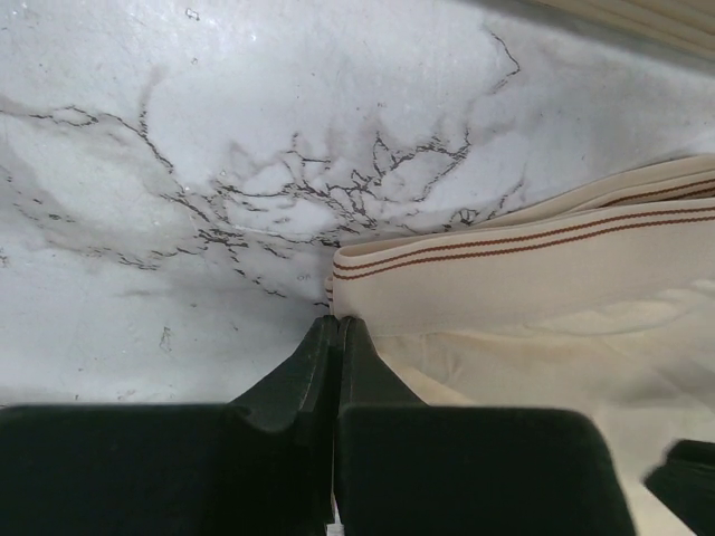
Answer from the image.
### Say the depth of the spot at pixel (698, 125).
0.150 metres

### What's the depth to the spot at pixel (637, 48)?
0.136 metres

### Straight-line distance, the spot at pixel (304, 152) to the spot at pixel (698, 125)?
0.137 metres

### Find the distance between the spot at pixel (509, 141) and the camera.
0.140 metres

